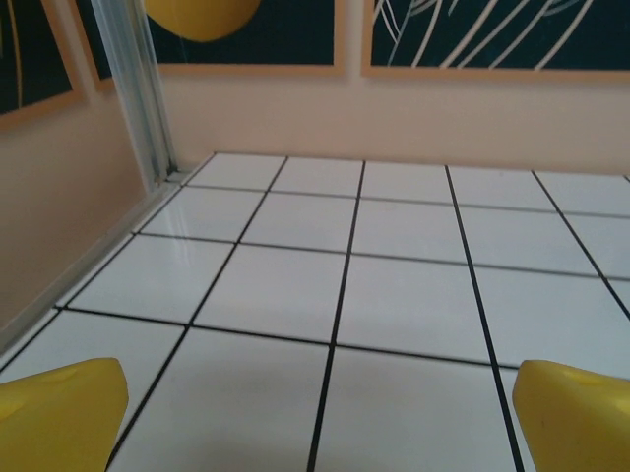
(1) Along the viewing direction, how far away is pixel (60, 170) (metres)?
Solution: 0.379 metres
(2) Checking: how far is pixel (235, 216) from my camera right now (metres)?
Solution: 0.386 metres
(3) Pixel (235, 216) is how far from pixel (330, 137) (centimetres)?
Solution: 17.7 centimetres
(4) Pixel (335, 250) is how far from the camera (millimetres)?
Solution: 337 millimetres
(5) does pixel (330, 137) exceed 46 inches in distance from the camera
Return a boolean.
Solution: False
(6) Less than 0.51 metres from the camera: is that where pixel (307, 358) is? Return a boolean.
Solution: True
